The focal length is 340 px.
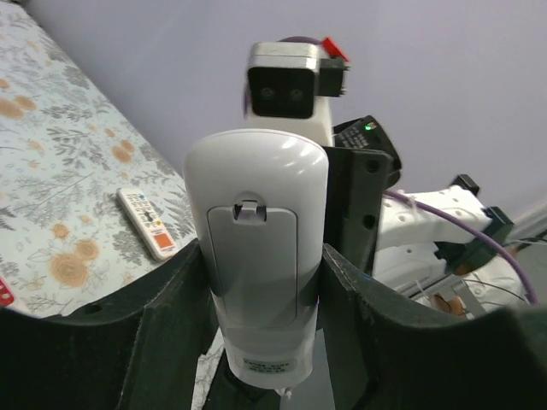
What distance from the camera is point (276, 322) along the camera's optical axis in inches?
5.18

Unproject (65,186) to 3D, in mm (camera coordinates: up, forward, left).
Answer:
(30, 466, 282)

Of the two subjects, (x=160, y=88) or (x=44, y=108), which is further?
(x=160, y=88)

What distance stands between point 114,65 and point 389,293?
2.628 ft

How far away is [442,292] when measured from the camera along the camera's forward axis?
29.81 inches

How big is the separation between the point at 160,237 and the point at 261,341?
0.42 m

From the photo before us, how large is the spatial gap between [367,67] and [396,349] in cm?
69.8

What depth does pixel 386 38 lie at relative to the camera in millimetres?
641

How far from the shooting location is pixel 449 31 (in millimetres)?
623

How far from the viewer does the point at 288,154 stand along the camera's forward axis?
0.10 meters

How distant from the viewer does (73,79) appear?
64.2 cm

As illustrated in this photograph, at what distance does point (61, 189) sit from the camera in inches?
17.99

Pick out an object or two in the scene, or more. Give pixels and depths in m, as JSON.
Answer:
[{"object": "white remote control", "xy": [261, 222], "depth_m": 0.106}, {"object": "red-and-white remote", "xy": [145, 224], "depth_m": 0.515}]

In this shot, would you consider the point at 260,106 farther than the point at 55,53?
No

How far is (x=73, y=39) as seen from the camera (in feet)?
2.34

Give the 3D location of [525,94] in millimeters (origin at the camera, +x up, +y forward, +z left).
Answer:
(221, 643, -502)

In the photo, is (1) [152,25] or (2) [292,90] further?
(1) [152,25]

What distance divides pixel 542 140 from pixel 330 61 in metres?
0.71
